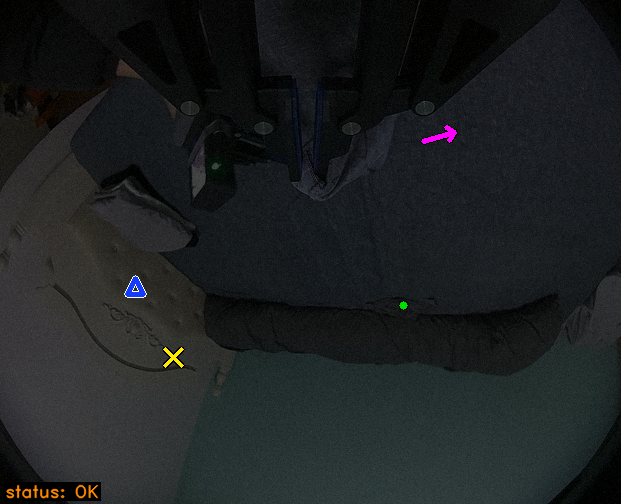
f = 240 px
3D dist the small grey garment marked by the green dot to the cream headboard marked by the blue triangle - 109.9 centimeters.
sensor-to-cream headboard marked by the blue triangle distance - 84.6 centimeters.
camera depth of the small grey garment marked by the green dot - 79.5 centimeters.
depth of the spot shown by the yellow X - 97.7 centimeters.
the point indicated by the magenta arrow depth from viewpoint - 32.5 centimeters.
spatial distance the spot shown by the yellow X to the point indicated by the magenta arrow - 138.3 centimeters.
